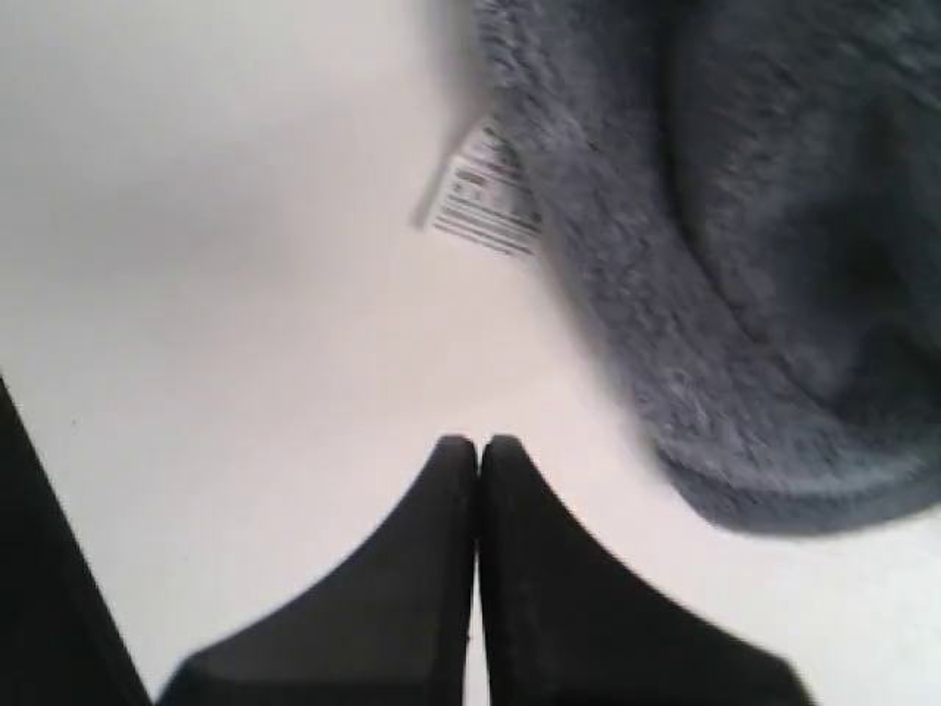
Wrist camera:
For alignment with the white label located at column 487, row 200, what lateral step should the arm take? Right: 0.4 centimetres
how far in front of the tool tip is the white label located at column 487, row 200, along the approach 8.1 centimetres
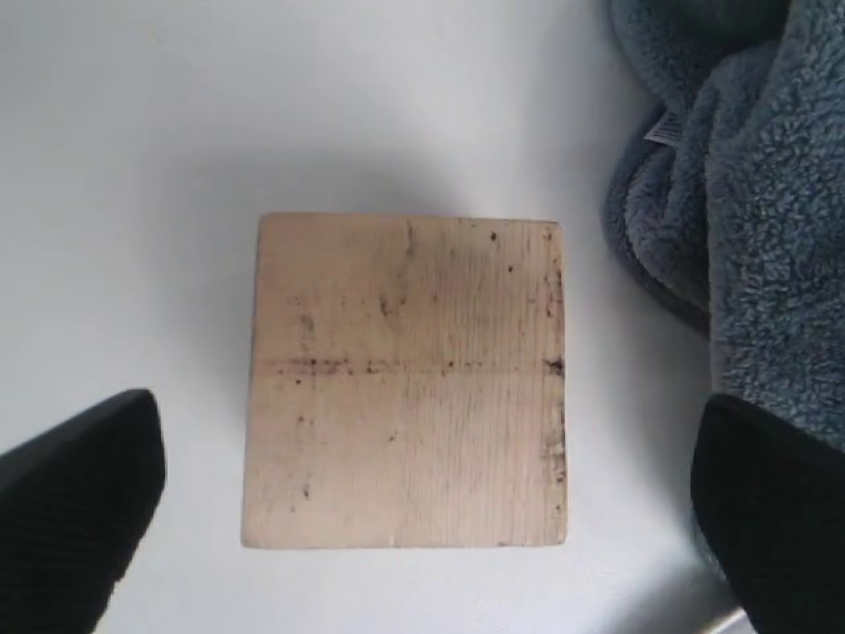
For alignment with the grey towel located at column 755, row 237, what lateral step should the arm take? Right: 8.7 centimetres
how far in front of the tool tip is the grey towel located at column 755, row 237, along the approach 6.4 centimetres
